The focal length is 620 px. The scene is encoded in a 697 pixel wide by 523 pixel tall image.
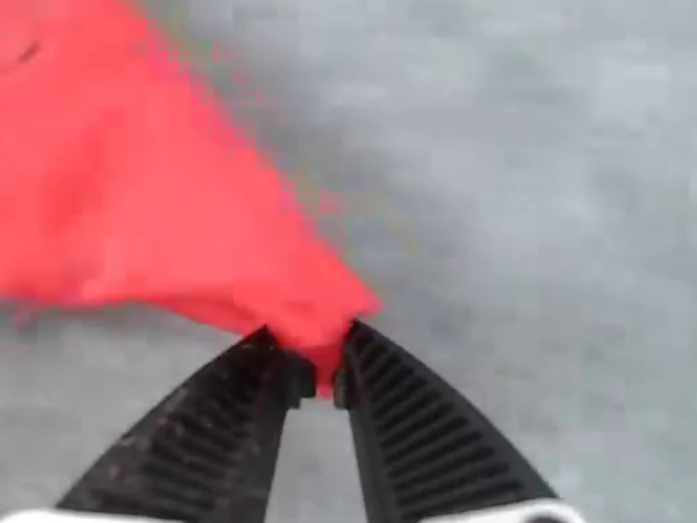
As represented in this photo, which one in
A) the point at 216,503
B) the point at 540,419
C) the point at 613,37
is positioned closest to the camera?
the point at 216,503

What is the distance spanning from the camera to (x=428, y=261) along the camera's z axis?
12.9cm

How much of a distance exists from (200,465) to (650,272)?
0.316 ft

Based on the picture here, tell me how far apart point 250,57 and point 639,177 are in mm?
78

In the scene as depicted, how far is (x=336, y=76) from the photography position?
0.376ft

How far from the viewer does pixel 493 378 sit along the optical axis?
0.459 ft

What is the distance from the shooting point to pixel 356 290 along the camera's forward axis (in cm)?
13.0

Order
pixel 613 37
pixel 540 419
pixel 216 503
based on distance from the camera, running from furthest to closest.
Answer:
pixel 540 419 > pixel 613 37 > pixel 216 503

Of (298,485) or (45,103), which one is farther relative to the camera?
(298,485)

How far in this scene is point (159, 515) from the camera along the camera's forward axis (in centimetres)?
8.0

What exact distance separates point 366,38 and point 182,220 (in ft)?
0.160

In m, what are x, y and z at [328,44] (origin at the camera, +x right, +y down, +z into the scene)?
(-0.004, -0.040, 0.113)

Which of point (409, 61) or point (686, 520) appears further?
point (686, 520)

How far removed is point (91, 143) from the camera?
4.55 inches

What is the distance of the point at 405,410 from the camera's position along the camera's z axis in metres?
0.103

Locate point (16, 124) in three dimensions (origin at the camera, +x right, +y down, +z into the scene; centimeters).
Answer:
(-6.1, -2.5, 11.5)

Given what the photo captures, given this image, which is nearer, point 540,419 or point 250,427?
point 250,427

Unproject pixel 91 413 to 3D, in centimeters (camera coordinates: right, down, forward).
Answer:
(-6.0, 3.6, 14.7)

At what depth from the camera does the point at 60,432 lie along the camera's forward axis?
0.492 feet

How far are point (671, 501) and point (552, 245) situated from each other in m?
0.076

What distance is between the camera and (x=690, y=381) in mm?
138

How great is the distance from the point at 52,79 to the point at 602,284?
0.115 meters

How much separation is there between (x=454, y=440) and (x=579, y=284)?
0.053m
